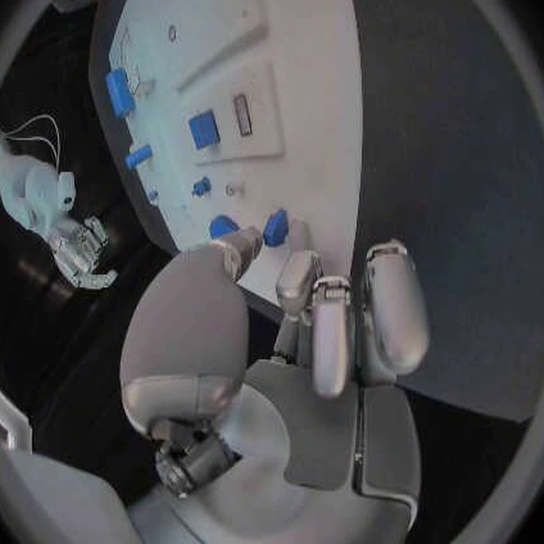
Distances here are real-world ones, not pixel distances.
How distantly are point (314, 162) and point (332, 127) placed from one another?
2.4 centimetres

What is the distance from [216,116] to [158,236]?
464mm

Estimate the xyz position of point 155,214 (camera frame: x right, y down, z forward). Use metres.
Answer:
(-0.292, -0.113, 0.372)

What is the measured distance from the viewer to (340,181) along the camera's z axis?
107 mm

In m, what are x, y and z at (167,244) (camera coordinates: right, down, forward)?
(-0.300, -0.061, 0.445)

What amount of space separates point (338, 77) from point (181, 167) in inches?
7.79

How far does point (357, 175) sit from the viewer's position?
0.098 m

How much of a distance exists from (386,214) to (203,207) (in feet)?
0.699

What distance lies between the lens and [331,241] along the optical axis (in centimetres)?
14.4

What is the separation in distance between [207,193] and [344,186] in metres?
0.160

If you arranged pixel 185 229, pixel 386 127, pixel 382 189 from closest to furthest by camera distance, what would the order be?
pixel 386 127
pixel 382 189
pixel 185 229

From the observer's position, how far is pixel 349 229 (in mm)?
127

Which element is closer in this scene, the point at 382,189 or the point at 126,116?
the point at 382,189

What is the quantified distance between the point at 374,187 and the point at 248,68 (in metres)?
0.106

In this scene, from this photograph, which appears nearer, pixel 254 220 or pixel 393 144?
pixel 393 144

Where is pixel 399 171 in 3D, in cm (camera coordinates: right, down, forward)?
(7.8, -4.8, 8.3)

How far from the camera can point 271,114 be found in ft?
0.318

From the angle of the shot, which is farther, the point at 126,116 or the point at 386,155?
the point at 126,116

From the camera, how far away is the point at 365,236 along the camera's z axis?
125 millimetres

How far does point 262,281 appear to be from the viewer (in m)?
0.240

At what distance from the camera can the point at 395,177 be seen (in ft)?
0.284

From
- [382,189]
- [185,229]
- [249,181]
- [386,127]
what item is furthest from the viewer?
[185,229]

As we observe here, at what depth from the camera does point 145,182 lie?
27.8cm
